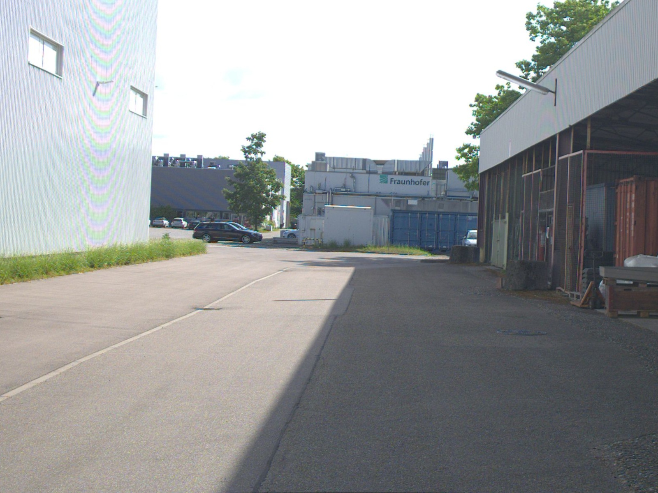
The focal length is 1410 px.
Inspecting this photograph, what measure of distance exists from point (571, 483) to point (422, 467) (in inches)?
38.6

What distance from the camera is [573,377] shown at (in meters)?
14.5

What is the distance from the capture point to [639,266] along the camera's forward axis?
2732 centimetres

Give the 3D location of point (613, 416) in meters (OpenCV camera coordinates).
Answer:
(2.35, 1.39, 11.63)

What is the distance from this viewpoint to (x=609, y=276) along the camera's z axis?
29064 millimetres

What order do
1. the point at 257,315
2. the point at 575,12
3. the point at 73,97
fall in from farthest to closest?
1. the point at 575,12
2. the point at 73,97
3. the point at 257,315

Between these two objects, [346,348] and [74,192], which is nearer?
[346,348]

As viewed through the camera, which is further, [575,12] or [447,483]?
[575,12]

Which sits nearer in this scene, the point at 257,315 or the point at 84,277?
the point at 257,315

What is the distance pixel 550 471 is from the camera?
351 inches

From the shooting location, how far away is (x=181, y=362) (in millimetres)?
15363

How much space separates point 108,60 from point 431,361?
35.0 metres

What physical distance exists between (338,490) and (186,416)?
3.12 meters

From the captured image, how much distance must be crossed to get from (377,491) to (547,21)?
6590cm

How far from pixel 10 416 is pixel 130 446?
1.89 metres

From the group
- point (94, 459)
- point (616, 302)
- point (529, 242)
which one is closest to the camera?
point (94, 459)

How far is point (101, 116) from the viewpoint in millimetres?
48025

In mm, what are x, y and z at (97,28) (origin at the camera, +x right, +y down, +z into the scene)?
(-7703, -7223, 46880)

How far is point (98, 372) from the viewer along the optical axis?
46.7ft

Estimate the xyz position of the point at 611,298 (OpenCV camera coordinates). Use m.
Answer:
(5.38, 0.97, 26.76)

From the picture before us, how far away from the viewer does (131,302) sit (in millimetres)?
25919

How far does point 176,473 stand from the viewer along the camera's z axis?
28.5 ft

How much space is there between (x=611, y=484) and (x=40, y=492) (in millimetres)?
3350
